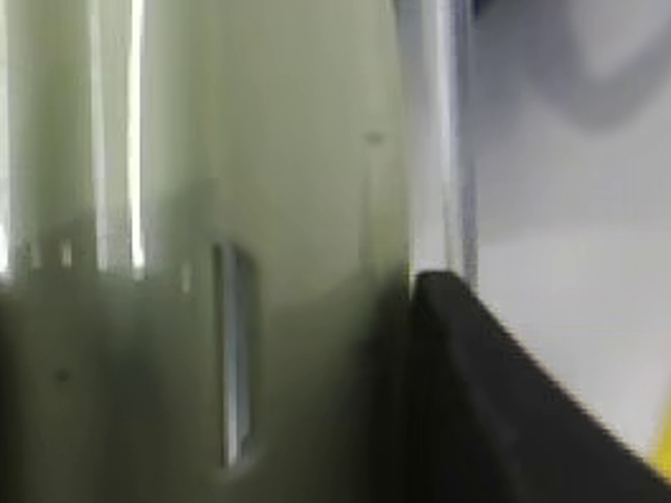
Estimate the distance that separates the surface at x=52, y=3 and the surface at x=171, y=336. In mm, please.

29

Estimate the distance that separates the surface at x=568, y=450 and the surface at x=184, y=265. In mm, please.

30

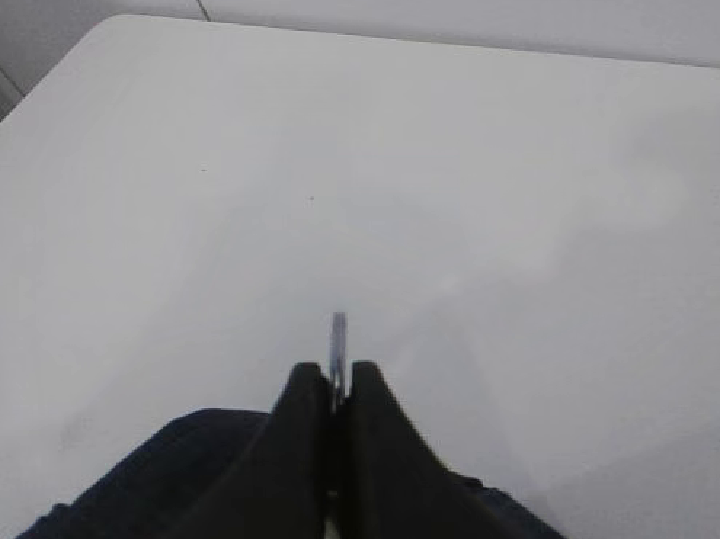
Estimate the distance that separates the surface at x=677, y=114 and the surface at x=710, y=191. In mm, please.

54

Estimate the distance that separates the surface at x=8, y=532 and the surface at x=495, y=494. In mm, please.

244

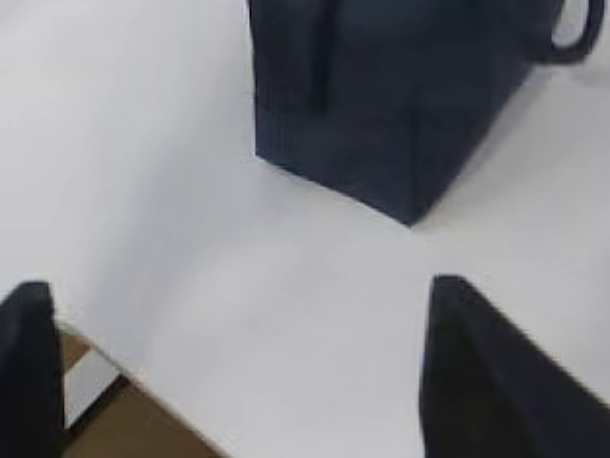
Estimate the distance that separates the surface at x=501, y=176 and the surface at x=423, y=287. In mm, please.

94

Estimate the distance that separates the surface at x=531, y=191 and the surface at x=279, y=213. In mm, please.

157

